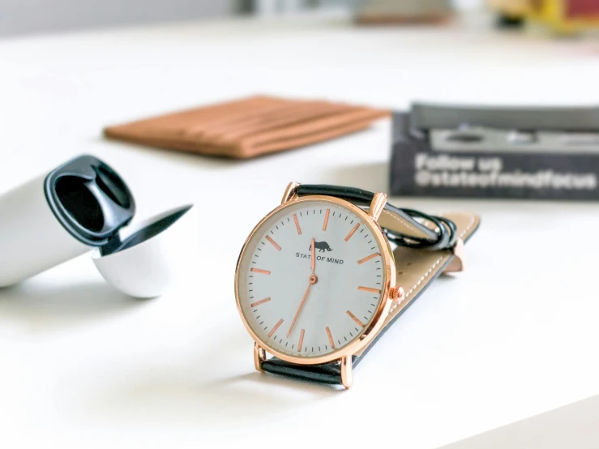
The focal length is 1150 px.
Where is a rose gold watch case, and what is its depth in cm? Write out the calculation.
Location: (384, 294)
Endpoints: (316, 364), (344, 200)
Size in the image = sqrt((344 - 316)^2 + (364 - 200)^2) = 166 px
Real size: about 3.8 cm
Depth = focal length * real size / size in the image = 1150 * 3.8 / 166 = 26.3 cm
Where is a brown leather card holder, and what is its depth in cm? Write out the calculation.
Location: (247, 126)
Endpoints: (106, 135), (388, 116)
Size in the image = sqrt((388 - 106)^2 + (135 - 116)^2) = 283 px
Real size: about 11.6 cm
Depth = focal length * real size / size in the image = 1150 * 11.6 / 283 = 47.1 cm
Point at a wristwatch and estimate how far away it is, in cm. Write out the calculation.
Location: (337, 277)
Endpoints: (250, 331), (471, 214)
Size in the image = sqrt((471 - 250)^2 + (331 - 214)^2) = 250 px
Real size: about 5.8 cm
Depth = focal length * real size / size in the image = 1150 * 5.8 / 250 = 26.7 cm
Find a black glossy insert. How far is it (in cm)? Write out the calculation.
Location: (89, 200)
Endpoints: (58, 167), (117, 237)
Size in the image = sqrt((117 - 58)^2 + (237 - 167)^2) = 92 px
Real size: about 2.5 cm
Depth = focal length * real size / size in the image = 1150 * 2.5 / 92 = 31.2 cm
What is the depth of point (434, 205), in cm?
39.4
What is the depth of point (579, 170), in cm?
39.6
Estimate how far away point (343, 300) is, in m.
0.266
